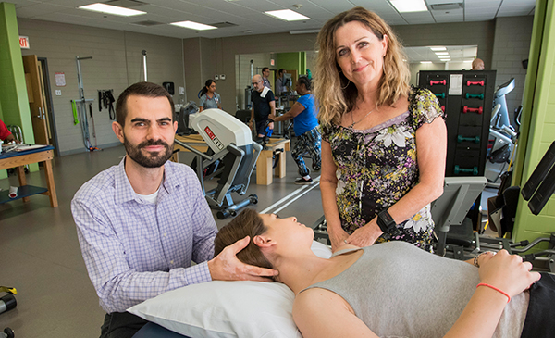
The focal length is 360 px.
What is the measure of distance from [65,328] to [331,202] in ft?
6.19

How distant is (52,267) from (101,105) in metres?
6.98

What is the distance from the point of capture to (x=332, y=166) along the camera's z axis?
1.61 m

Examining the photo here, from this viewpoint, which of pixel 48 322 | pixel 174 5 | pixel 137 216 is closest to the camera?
pixel 137 216

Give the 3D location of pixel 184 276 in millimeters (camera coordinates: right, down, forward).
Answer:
(-309, 356, 1197)

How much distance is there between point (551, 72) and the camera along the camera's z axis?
2.67 metres

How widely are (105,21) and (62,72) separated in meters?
1.50

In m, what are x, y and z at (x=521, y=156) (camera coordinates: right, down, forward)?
(2.14, -0.11, 3.17)

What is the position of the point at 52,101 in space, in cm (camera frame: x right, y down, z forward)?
(-497, -149, 796)

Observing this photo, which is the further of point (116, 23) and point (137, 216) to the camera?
point (116, 23)

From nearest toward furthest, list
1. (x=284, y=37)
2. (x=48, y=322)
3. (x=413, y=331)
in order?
1. (x=413, y=331)
2. (x=48, y=322)
3. (x=284, y=37)

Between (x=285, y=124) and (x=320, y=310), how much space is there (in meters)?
9.88

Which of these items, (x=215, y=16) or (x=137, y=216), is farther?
(x=215, y=16)

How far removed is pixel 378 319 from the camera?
0.96 metres

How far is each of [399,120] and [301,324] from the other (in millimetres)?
817

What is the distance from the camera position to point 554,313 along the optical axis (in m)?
0.91

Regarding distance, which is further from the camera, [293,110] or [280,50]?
[280,50]

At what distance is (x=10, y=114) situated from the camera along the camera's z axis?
6492mm

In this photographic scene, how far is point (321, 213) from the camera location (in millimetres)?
4383

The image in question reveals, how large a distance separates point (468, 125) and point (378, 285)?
2.64 m

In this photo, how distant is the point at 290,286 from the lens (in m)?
1.25

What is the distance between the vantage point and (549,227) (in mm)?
2900

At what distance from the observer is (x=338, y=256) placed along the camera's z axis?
4.09ft
